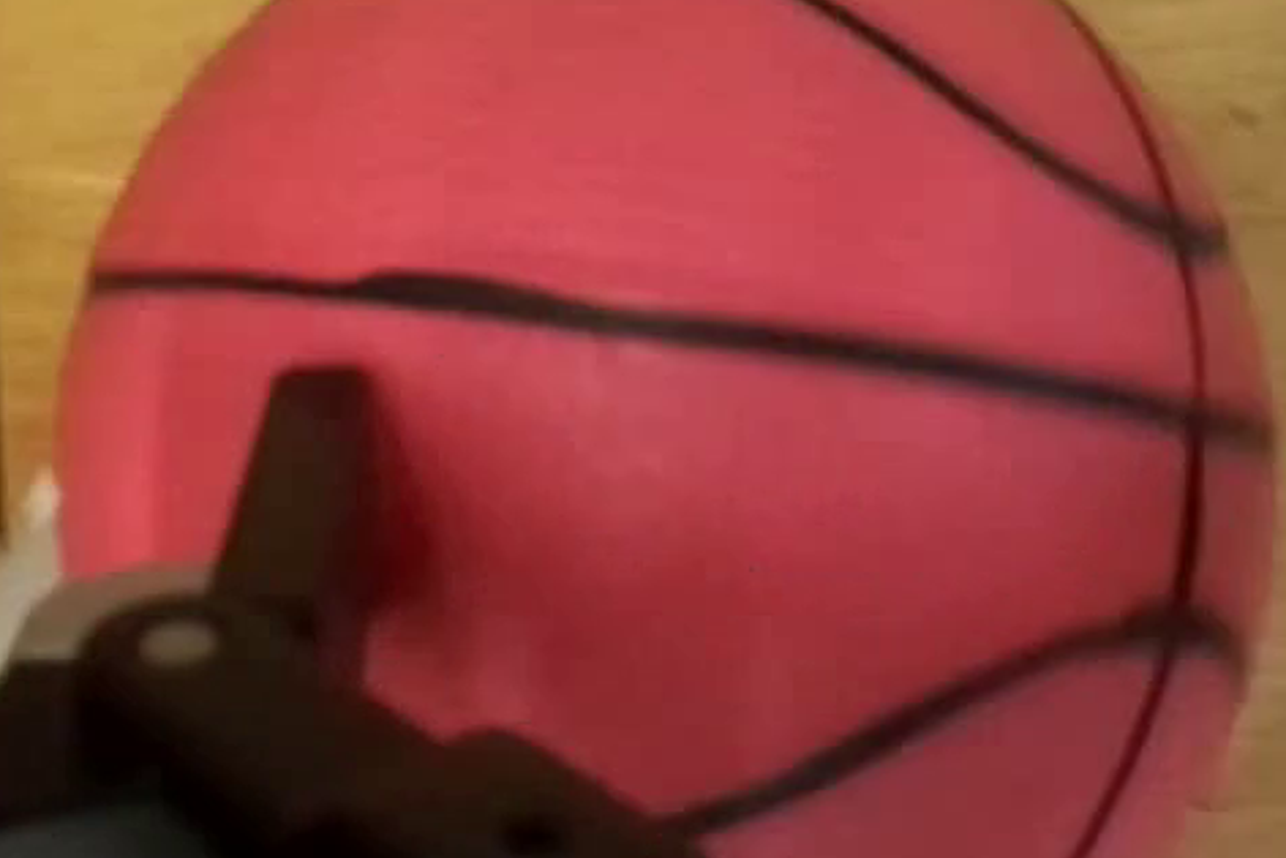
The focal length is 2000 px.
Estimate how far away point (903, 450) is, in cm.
14.8
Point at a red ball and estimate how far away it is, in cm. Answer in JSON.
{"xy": [671, 162], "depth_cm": 15.1}
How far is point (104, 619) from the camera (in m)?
0.12
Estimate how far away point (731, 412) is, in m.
0.15
